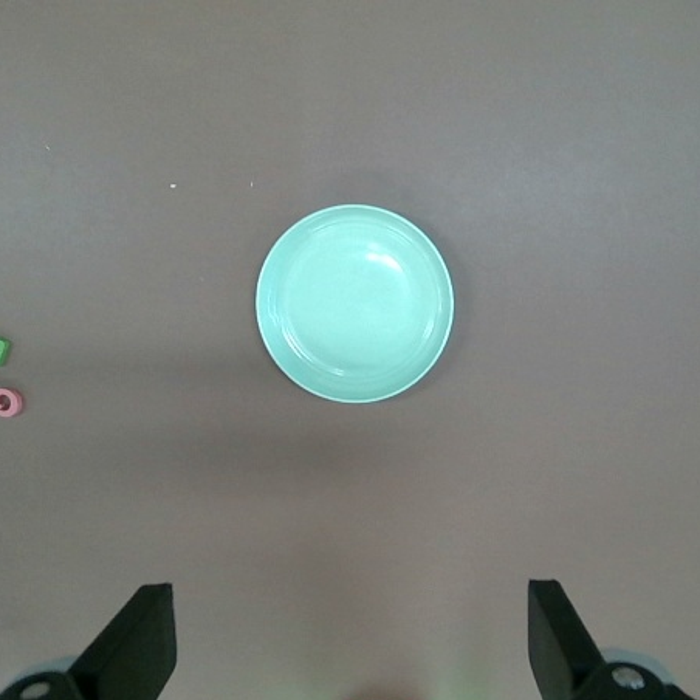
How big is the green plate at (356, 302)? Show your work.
Actual size ≈ 19.9 cm
Edge pixels: (355, 205), (355, 403)
Apparent size = 403 - 205 = 198 px
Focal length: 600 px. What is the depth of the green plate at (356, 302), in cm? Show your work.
Depth = focal length * actual size / apparent size = 600 * 19.9 / 198 = 60.3 cm
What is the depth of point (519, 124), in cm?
58.6
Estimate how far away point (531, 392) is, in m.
0.635
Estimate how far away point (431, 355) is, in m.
0.611
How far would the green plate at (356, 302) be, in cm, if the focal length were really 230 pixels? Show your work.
Depth = focal length * actual size / apparent size = 230 * 19.9 / 198 = 23.1 cm
